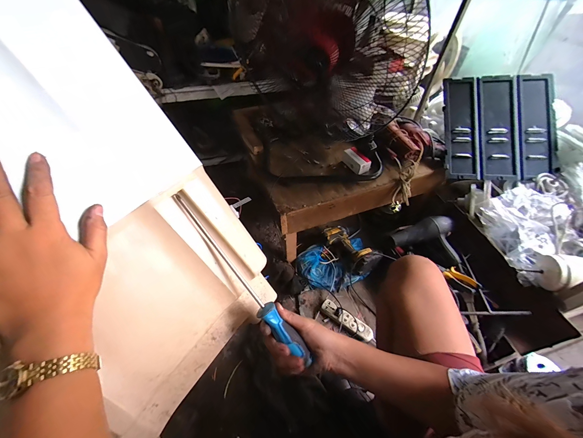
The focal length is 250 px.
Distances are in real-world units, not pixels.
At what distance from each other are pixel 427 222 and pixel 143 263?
2.785 ft

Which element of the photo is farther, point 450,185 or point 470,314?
point 450,185

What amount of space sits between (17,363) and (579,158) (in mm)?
1294

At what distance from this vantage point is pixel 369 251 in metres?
0.872

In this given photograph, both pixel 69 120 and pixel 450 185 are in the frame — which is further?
pixel 450 185

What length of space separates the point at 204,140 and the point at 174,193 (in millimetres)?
1020

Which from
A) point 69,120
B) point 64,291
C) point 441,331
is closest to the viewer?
point 64,291

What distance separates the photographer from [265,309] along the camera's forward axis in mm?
358

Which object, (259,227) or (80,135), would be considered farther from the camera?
(259,227)

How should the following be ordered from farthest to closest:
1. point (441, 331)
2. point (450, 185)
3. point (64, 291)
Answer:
point (450, 185) → point (441, 331) → point (64, 291)

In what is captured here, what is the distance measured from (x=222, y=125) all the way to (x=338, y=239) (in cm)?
81.2

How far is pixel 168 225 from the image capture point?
0.318 metres

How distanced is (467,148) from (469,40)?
80.4cm

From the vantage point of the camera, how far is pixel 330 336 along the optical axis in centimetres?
37.4

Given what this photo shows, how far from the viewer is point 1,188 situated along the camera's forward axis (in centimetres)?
21.4

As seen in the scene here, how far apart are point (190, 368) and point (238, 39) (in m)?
1.055

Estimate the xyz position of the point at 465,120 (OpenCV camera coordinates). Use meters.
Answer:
(0.582, -0.328, 0.819)

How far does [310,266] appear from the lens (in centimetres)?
92.3

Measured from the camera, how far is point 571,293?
23.42 inches

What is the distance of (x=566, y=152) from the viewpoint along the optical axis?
30.41 inches

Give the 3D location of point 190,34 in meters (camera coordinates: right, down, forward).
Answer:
(-0.421, -0.765, 1.019)

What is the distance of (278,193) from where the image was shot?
74.9 centimetres

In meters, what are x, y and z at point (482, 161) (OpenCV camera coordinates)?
(0.637, -0.192, 0.820)
